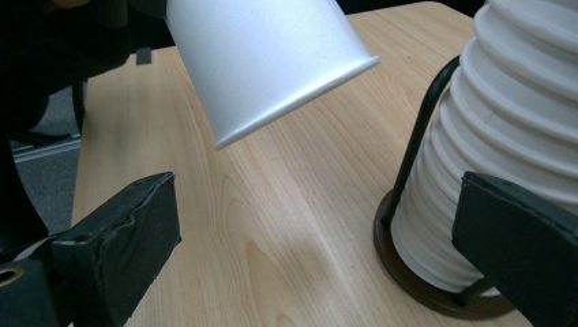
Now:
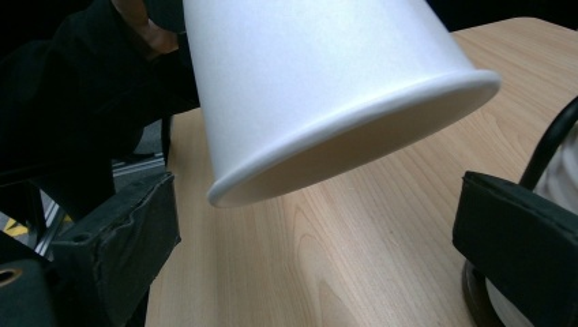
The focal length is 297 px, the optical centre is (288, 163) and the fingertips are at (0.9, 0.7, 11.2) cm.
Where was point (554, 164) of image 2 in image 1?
[434, 118]
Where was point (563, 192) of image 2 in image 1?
[441, 143]
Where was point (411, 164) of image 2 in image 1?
[333, 130]
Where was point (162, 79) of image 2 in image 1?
[66, 34]
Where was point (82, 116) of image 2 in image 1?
out of view
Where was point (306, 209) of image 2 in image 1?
[234, 176]
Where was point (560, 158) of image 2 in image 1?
[438, 113]
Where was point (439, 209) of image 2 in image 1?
[357, 170]
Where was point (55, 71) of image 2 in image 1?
out of view
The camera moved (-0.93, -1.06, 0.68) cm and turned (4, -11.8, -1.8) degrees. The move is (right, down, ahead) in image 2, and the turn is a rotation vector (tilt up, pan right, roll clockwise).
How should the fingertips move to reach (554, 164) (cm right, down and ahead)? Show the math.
Same point in image 1: (434, 118)
Lens distortion: small
Without the rotation = (434, 118) rotated by (-4, 11.8, 1.8) degrees = (519, 141)
Disparity in x = 519 - 554 = -35 px
Pixels from centre = 519 - 288 = 231 px
Depth = (focal length * move right - pixels from centre * move ahead) / disparity = (297 * (-0.93) - 231 * 0.68) / (-35) = (-276.21 - 157.08) / (-35) = -433.29 / (-35) = 12.4 cm
Right of the camera = (x - centre x) * depth / focal length = (554 - 288) * 12.4 / 297 = 11.1 cm
Down from the camera = (y - centre y) * depth / focal length = (164 - 163) * 12.4 / 297 = 0.0 cm
Offset = (right, down, depth) - fingertips = (11.1, 0.0, 12.4) - (0.9, 0.7, 11.2) = (10.2, -0.7, 1.2) cm
Between the fingers? no
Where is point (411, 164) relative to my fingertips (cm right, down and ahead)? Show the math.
Same point in image 1: (333, 130)
Lens distortion: small
Without the rotation = (333, 130) rotated by (-4, 11.8, 1.8) degrees = (399, 152)
Disparity in x = 399 - 411 = -12 px
Pixels from centre = 399 - 288 = 111 px
Depth = (focal length * move right - pixels from centre * move ahead) / disparity = (297 * (-0.93) - 111 * 0.68) / (-12) = (-276.21 - 75.48) / (-12) = -351.69 / (-12) = 29.3 cm
Right of the camera = (x - centre x) * depth / focal length = (411 - 288) * 29.3 / 297 = 12.1 cm
Down from the camera = (y - centre y) * depth / focal length = (164 - 163) * 29.3 / 297 = 0.1 cm
Offset = (right, down, depth) - fingertips = (12.1, 0.1, 29.3) - (0.9, 0.7, 11.2) = (11.2, -0.6, 18.1) cm
Between the fingers? no
